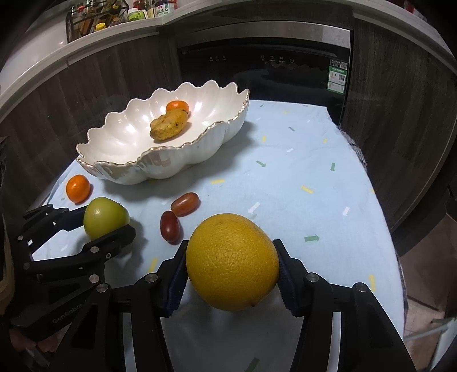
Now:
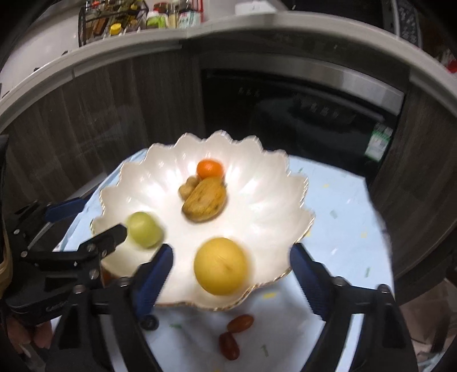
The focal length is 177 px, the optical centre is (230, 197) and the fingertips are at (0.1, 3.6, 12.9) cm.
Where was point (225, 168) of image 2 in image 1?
[189, 104]
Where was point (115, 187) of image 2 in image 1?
[99, 128]
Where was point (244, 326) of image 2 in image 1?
[188, 206]
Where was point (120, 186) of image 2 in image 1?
[103, 128]
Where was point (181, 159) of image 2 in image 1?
[154, 104]
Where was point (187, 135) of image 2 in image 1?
[159, 88]
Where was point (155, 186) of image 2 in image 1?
[131, 126]
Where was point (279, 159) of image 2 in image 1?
[231, 87]
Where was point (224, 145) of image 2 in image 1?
[189, 90]
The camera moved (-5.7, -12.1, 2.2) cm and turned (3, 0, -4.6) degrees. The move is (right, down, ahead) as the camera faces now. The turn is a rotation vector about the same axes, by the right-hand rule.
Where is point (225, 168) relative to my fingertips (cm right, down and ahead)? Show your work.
In image 1: (189, 104)
Lens distortion: too large to triangulate
Depth by eye ~ 30.3 cm
Right of the camera = (x - centre x) * depth / focal length = (225 - 230) * 30.3 / 177 = -0.9 cm
Down from the camera = (y - centre y) * depth / focal length = (168 - 197) * 30.3 / 177 = -5.0 cm
Offset = (right, down, depth) - fingertips = (-0.9, -5.0, 30.3) - (0.1, 3.6, 12.9) = (-1.0, -8.6, 17.4) cm
If I closed now, would that point be between the fingertips? no
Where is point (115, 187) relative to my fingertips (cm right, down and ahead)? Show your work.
In image 1: (99, 128)
Lens distortion: too large to triangulate
Depth by eye ~ 23.0 cm
Right of the camera ~ -17.7 cm
Down from the camera ~ -1.5 cm
Offset = (right, down, depth) - fingertips = (-17.7, -1.5, 23.0) - (0.1, 3.6, 12.9) = (-17.8, -5.1, 10.1) cm
If I closed now, would that point be between the fingertips? no
